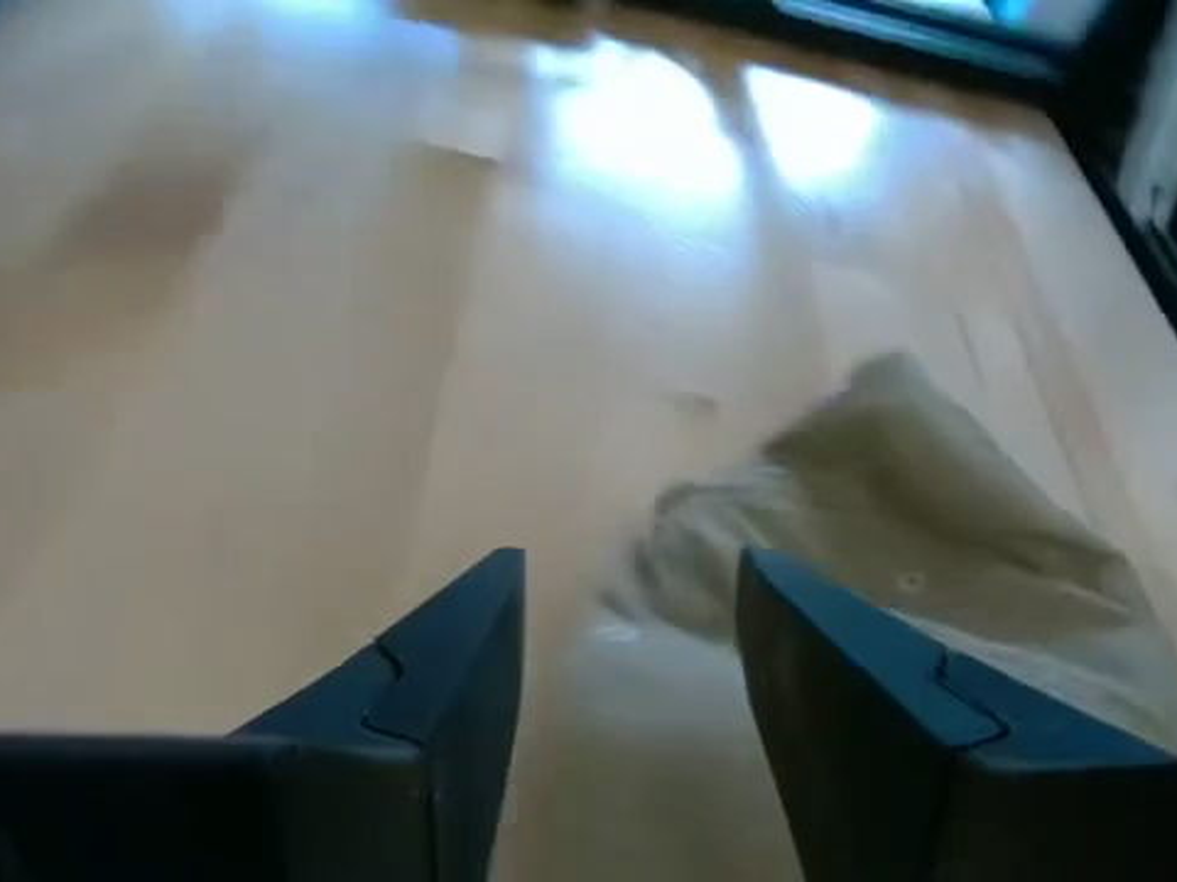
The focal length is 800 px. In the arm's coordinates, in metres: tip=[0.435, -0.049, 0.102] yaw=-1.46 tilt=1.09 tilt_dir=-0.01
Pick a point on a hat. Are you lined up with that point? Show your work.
Hat: pixel (930, 530)
Where the gripper would land, going straight down: (490, 821)
Offset right in the image ≈ 0.127 m
Offset up in the image ≈ 0.083 m
Image right, in the arm's axes = (cos(yaw), sin(yaw)) = (cos(-1.46), sin(-1.46)) = (0.111, -0.994)
Image up, in the arm's axes = (-sin(yaw), cos(yaw)) = (0.994, 0.111)
Move = offset right · image right + offset up · image up = 0.127 · (0.111, -0.994) + 0.083 · (0.994, 0.111) = (0.097, -0.117) m
Target = tip + move = (0.435, -0.049) + (0.097, -0.117) = (0.532, -0.166) m
Length of the move = √(0.097² + (-0.117)²) = 0.152 m
Lined up (within 0.02 m)? 0.152 ≥ 0.02, so no
